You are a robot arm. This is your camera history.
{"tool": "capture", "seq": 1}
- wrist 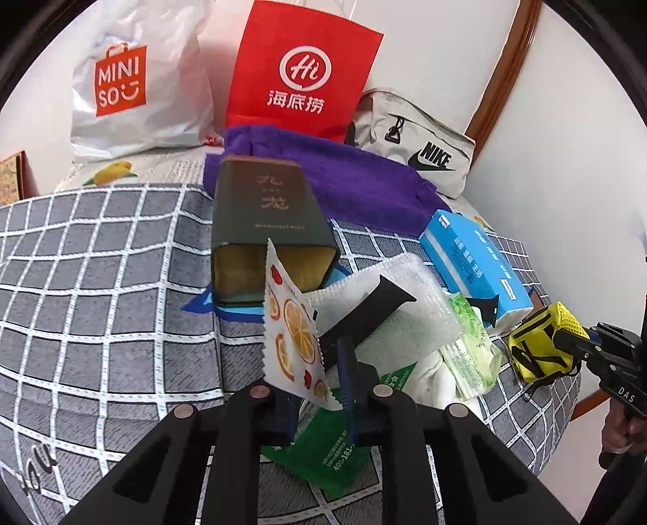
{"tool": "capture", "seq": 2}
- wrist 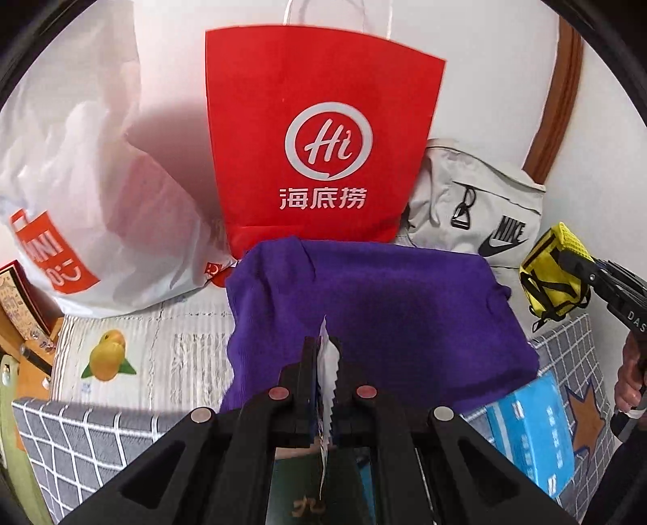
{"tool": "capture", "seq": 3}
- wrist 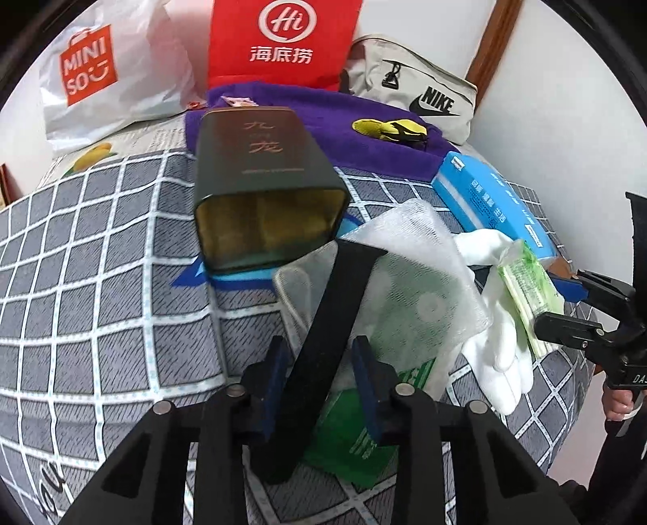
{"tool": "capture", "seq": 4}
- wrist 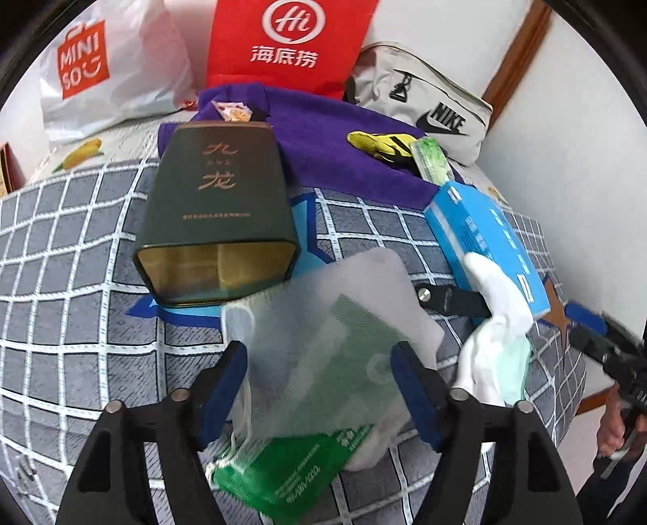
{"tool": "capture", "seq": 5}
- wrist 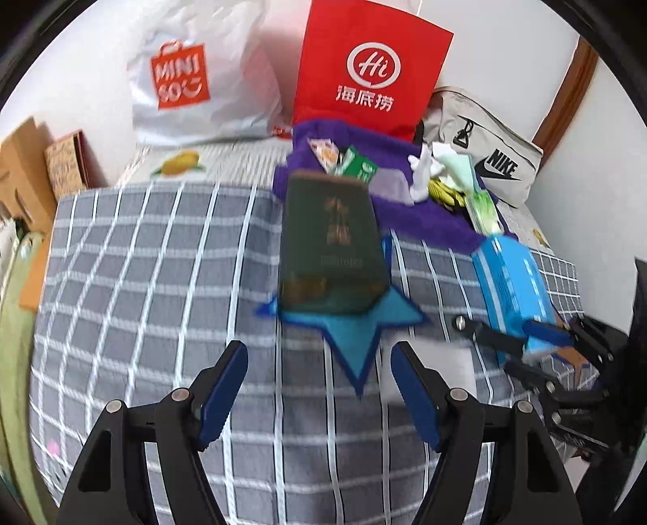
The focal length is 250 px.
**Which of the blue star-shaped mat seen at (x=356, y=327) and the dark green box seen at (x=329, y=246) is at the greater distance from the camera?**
The blue star-shaped mat

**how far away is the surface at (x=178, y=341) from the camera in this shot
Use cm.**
17.6 cm

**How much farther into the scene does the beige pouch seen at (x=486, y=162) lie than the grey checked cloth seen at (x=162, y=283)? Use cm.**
17.3 cm

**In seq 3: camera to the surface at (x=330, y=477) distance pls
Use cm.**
9.2 cm

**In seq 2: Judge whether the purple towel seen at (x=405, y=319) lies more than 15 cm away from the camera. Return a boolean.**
True

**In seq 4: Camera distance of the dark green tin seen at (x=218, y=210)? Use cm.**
10.3 cm

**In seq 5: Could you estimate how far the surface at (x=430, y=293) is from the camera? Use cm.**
25.0 cm

